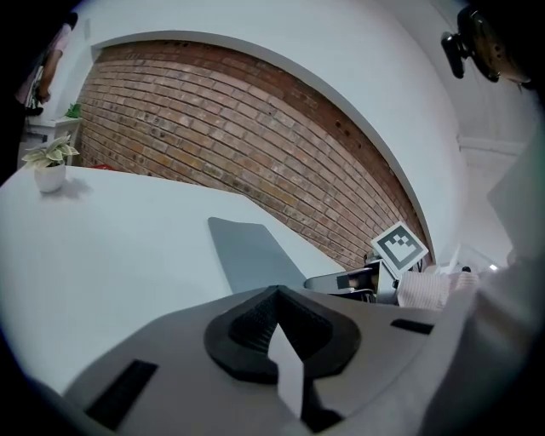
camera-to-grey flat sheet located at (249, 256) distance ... 235 millimeters.
